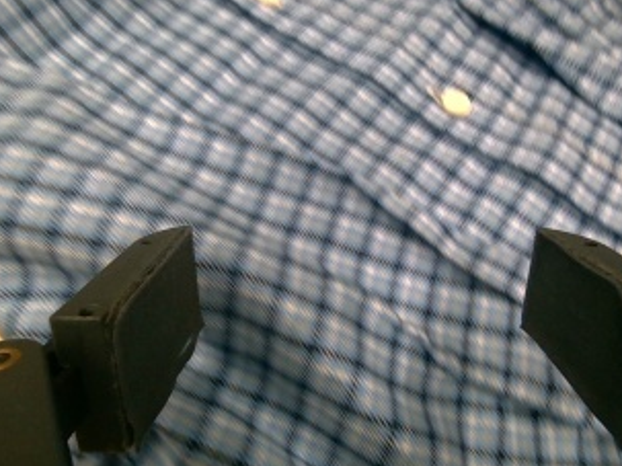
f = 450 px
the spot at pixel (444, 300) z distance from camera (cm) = 12.4
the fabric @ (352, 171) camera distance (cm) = 13.3
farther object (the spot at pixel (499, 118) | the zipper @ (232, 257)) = zipper not visible
